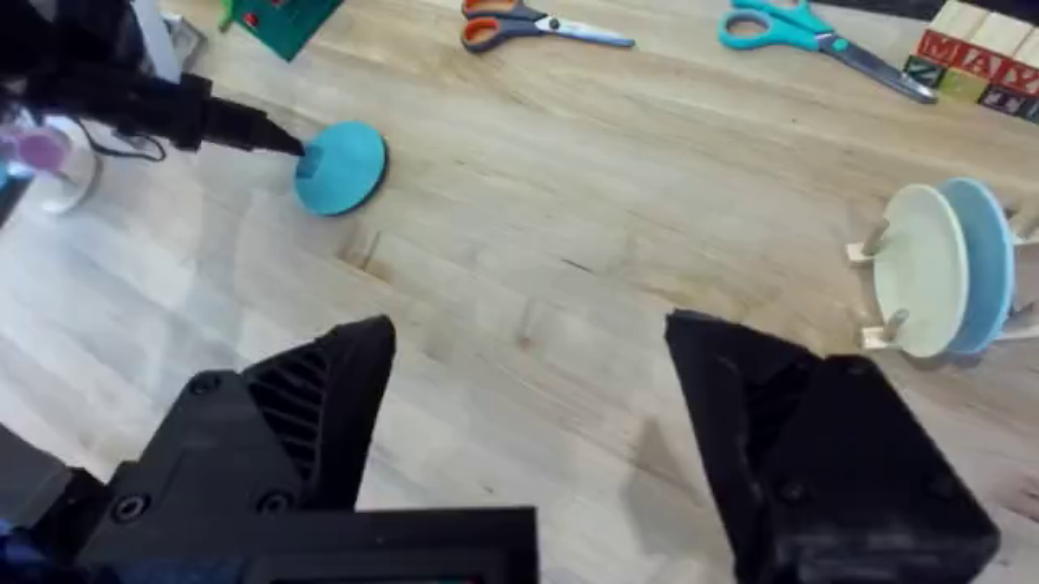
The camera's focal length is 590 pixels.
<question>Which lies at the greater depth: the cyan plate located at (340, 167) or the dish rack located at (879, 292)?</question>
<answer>the cyan plate</answer>
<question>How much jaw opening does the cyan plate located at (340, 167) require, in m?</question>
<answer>about 0.117 metres</answer>
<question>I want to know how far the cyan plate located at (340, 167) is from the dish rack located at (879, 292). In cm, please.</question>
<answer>about 54.0 centimetres</answer>
